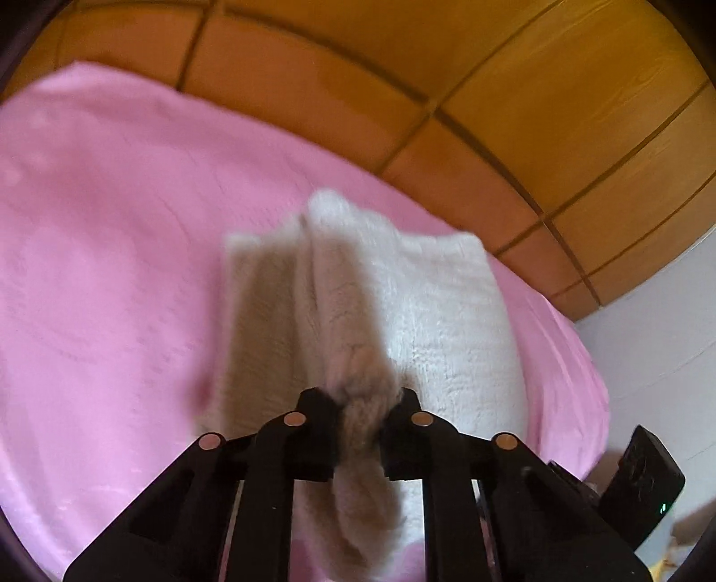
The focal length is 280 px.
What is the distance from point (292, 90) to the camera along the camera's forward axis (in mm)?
319

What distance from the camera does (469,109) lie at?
0.338 meters

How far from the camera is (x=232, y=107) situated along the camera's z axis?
32.8 centimetres

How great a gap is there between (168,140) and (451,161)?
1.432ft

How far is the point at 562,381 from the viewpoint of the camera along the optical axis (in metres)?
0.487

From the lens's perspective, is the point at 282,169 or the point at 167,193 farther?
the point at 282,169

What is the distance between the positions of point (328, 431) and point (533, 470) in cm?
5.8

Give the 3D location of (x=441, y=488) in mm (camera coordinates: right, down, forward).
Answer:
(19, 43, 50)

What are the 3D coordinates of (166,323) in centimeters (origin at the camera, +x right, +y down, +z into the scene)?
(-12.3, 1.5, 14.8)

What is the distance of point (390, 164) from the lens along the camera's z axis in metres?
0.439

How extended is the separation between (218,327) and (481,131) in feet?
1.545

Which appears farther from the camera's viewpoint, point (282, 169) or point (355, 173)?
point (355, 173)

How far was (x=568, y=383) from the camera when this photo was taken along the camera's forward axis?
512 millimetres

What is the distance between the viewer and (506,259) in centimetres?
64.0

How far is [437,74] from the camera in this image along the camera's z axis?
29.4cm

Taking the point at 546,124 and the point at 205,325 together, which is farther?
the point at 546,124

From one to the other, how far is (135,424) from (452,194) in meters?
0.563

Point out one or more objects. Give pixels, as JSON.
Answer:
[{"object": "pale wall", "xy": [662, 323]}]
